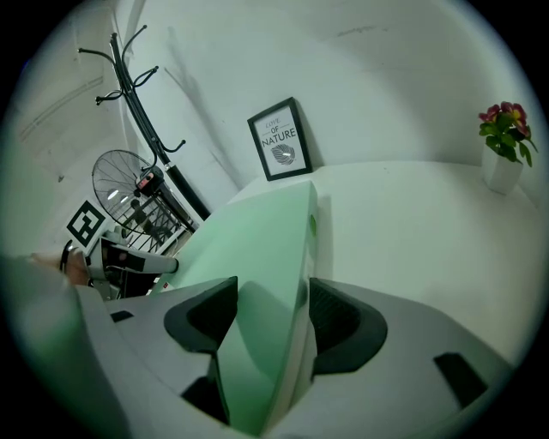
What's the z-distance of the folder at x=257, y=249 from the camera in cm?
The depth is 12.2 cm.
depth of pixel x=208, y=254
Give it in cm.
It's roughly 14.1 cm from the lens.
I need the actual distance from the folder at x=257, y=249 to pixel x=228, y=264, not the on-screen one. Give it in cm.
I'd say 3.4 cm.
Estimate the distance that separates pixel x=289, y=271 and pixel x=299, y=145. Give it in cm.
I'd say 31.9 cm.
